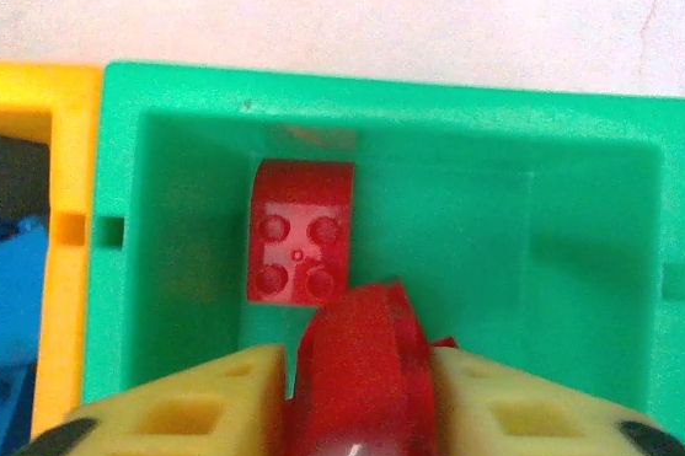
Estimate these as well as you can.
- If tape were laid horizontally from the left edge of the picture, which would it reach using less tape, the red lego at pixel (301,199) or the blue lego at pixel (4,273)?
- The blue lego.
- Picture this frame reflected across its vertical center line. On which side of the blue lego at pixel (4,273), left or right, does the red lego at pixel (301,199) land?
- Left.
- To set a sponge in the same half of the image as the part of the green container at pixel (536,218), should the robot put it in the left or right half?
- Right.
